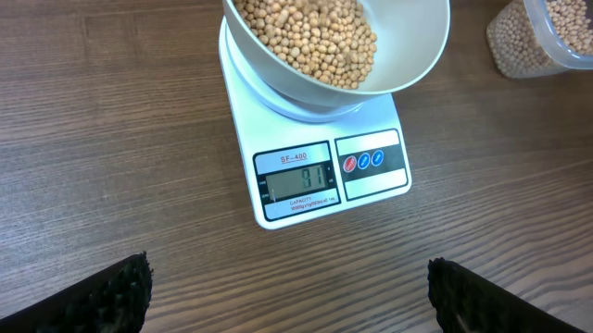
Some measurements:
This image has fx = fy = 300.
Quick check: width of the display at pixel (x=291, y=183)? Answer in a sentence.
The span of the display at pixel (x=291, y=183) from edge to edge is 20 millimetres.
Could you work out the distance between the scale at pixel (x=324, y=155) and the bowl at pixel (x=409, y=22)? Answer in a sentence.
The direct distance between the scale at pixel (x=324, y=155) and the bowl at pixel (x=409, y=22) works out to 129 millimetres.
How long is the display at pixel (x=291, y=183) at its longest point? Answer in a sentence.
In the real world, the longest dimension of the display at pixel (x=291, y=183) is about 50 millimetres.
